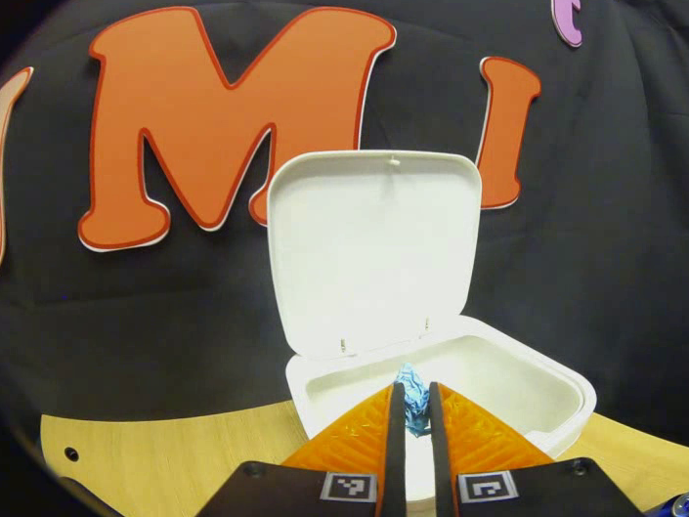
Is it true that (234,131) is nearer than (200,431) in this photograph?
Yes

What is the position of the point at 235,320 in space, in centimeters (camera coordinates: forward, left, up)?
(38.5, 14.6, -8.9)

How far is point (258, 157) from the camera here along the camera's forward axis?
0.33 meters

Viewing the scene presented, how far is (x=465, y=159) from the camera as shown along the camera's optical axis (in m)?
0.25

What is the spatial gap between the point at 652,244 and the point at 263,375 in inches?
33.54

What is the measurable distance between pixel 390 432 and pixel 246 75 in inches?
14.31

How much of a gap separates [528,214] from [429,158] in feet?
1.35

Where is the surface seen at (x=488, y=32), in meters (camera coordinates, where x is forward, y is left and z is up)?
(0.356, -0.212, 0.440)

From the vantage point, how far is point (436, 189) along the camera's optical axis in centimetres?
26.4

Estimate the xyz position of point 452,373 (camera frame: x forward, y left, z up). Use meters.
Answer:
(0.307, -0.112, -0.146)

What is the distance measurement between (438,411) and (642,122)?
0.83m

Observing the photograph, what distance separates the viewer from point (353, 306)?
27.8 centimetres

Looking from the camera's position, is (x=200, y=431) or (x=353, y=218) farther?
(x=200, y=431)

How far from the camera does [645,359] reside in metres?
0.45

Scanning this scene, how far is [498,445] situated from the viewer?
7.6cm

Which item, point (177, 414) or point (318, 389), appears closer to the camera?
point (318, 389)

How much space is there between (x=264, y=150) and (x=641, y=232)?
0.75 meters

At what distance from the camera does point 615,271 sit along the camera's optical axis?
51.8 cm

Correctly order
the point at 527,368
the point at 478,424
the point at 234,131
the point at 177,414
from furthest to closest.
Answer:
the point at 177,414
the point at 234,131
the point at 527,368
the point at 478,424

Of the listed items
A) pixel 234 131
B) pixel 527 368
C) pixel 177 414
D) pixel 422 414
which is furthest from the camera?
pixel 177 414

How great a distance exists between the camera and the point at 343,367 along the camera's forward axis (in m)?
0.26

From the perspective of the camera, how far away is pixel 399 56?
0.33 m

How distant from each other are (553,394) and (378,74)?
17.40 inches
